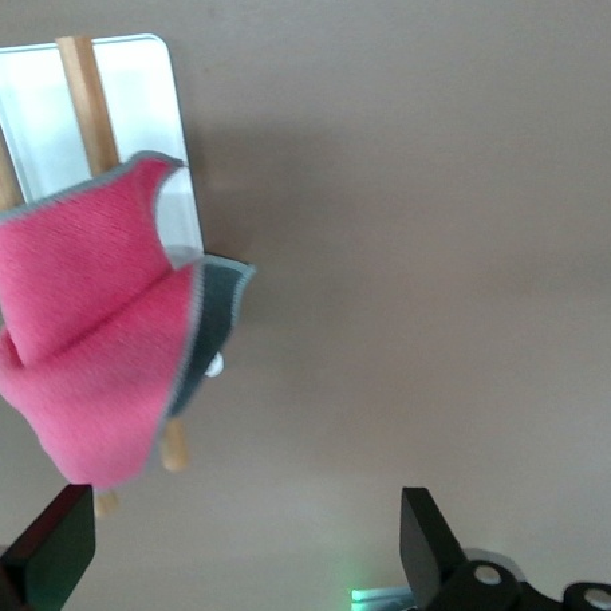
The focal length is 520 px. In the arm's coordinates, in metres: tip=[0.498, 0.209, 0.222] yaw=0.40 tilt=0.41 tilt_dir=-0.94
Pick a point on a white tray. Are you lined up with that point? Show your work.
White tray: at (27, 83)
Where the gripper would land: (233, 234)
Error right in the image ≈ -0.116 m
Error up in the image ≈ 0.105 m
Image right, in the arm's axes = (cos(yaw), sin(yaw)) = (cos(0.40), sin(0.40)) = (0.921, 0.389)
Image up, in the arm's axes = (-sin(yaw), cos(yaw)) = (-0.389, 0.921)
Move = error right × image right + error up × image up = -0.116 × (0.921, 0.389) + 0.105 × (-0.389, 0.921) = (-0.148, 0.052) m
Goal = tip + move = (0.498, 0.209) + (-0.148, 0.052) = (0.350, 0.261) m
Distance to move = √((-0.148)² + 0.052²) = 0.157 m
Lined up (within 0.02 m)? 0.157 ≥ 0.02, so no
